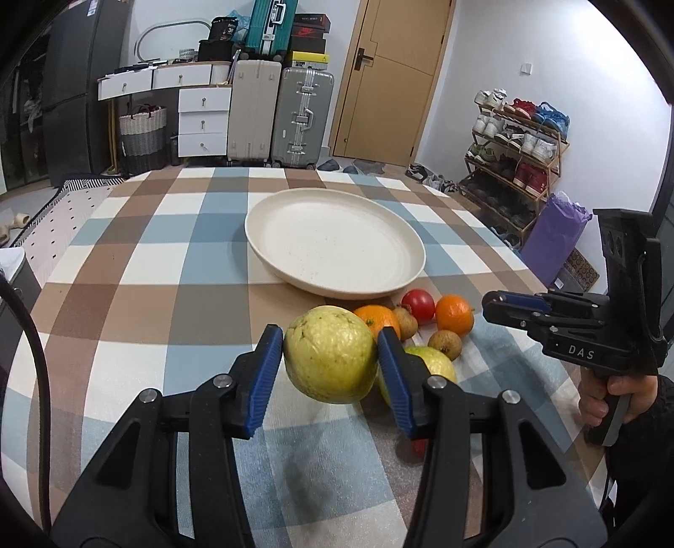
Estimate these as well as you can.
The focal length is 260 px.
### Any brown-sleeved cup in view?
nope

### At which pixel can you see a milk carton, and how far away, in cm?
milk carton not found

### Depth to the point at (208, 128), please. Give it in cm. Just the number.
156

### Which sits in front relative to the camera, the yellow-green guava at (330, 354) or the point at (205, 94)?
yellow-green guava at (330, 354)

